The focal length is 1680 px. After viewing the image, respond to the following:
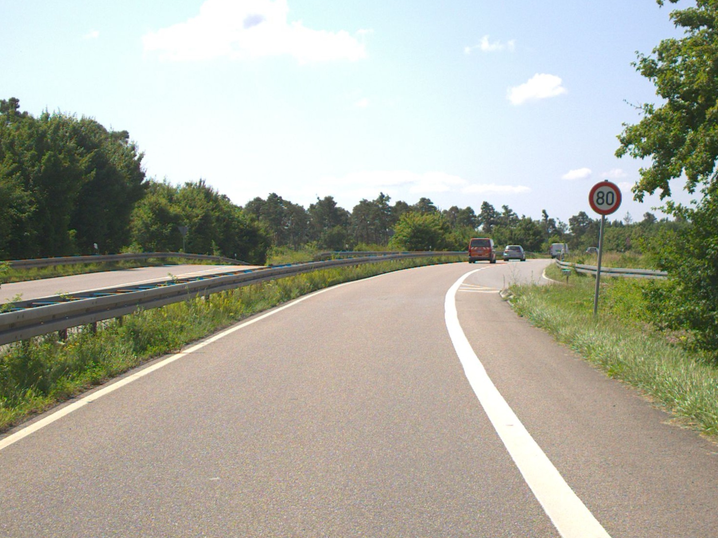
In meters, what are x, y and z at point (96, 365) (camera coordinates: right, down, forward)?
(-2.83, 1.03, 18.11)

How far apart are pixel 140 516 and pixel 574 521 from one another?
7.82 feet

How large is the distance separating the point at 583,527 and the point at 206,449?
157 inches

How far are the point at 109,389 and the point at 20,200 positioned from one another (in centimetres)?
5937

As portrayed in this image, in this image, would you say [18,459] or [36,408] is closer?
[18,459]

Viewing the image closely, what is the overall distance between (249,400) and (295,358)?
17.8 ft

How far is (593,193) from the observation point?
2997 cm

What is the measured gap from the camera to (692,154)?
2259 centimetres

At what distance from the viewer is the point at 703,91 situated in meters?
22.4

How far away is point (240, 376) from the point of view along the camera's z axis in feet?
60.8

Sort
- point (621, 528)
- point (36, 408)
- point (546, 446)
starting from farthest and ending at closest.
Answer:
point (36, 408), point (546, 446), point (621, 528)

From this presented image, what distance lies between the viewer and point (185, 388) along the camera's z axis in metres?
16.9

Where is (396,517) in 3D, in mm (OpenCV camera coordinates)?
(206, 1372, 9346)

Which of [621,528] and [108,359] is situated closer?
[621,528]

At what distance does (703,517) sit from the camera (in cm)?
951

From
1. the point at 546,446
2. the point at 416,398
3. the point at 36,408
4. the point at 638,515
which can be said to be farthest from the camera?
the point at 416,398

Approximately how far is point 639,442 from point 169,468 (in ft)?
12.7

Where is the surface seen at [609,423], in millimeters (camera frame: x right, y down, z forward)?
(2134, 1308, 14291)

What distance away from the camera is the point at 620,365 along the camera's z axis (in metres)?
20.3

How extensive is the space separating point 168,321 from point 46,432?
31.9 feet

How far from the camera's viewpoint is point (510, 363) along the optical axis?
68.7 feet

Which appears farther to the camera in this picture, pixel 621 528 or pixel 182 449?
pixel 182 449

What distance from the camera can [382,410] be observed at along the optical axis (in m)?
15.1
